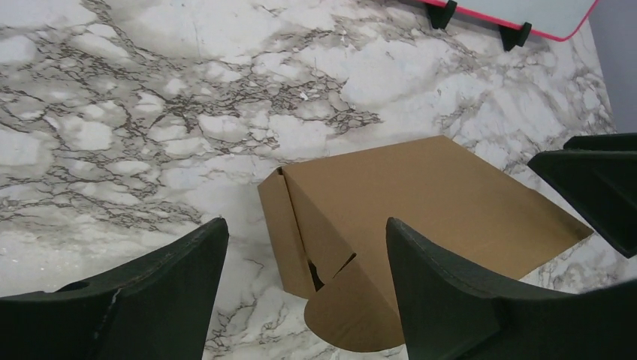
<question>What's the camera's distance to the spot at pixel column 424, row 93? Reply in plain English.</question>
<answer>It's about 15.1 inches away.</answer>
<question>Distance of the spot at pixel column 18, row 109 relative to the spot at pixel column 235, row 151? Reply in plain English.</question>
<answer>They're about 5.5 inches apart.</answer>
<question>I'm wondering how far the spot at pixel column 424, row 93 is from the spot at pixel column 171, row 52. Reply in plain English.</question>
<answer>10.7 inches</answer>
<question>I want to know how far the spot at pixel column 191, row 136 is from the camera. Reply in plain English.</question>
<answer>The spot at pixel column 191, row 136 sits about 10.0 inches away.</answer>
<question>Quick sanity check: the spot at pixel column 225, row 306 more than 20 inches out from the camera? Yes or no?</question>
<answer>No</answer>
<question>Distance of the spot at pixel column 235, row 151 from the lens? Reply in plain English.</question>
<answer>Roughly 10.6 inches from the viewpoint.</answer>
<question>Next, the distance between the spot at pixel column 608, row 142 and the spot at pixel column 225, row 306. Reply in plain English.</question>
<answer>About 13.1 inches.</answer>
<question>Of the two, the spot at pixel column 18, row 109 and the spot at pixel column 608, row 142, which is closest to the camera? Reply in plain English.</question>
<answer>The spot at pixel column 18, row 109.</answer>
